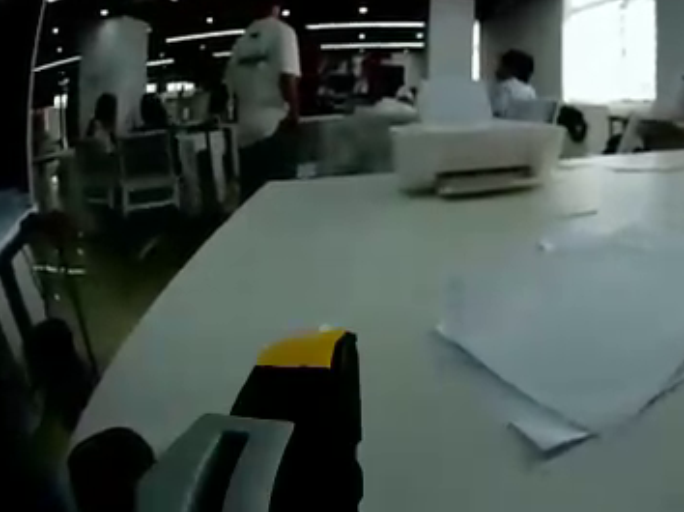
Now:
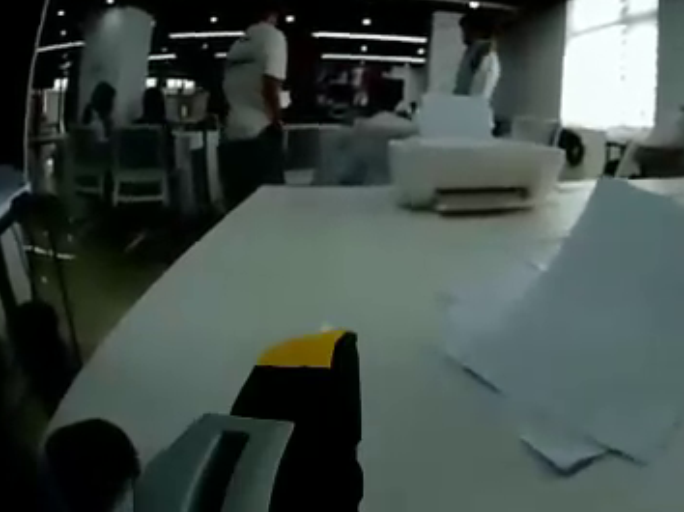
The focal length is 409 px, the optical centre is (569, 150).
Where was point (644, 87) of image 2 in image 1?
[644, 61]
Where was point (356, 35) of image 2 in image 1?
[353, 24]
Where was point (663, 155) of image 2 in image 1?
[666, 128]
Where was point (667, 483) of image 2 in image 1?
[669, 462]
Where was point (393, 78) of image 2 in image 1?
[393, 64]
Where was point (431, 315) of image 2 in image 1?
[436, 301]
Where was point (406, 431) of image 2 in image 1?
[413, 418]
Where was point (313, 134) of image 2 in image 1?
[315, 126]
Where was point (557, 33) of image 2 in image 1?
[555, 11]
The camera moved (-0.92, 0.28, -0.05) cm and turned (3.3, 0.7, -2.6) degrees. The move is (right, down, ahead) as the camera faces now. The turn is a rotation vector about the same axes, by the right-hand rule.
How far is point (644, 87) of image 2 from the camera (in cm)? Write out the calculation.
In image 1: (644, 61)
Lens distortion: small
Without the rotation = (644, 61) rotated by (-3.3, -0.7, 2.6) degrees = (641, 89)
Disparity in x = 641 − 644 = -3 px, too small to triangulate
Depth by eye ≈ 380.8 cm
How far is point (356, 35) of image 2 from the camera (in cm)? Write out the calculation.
In image 1: (353, 24)
Lens distortion: too large to triangulate
Depth by eye ≈ 550.3 cm
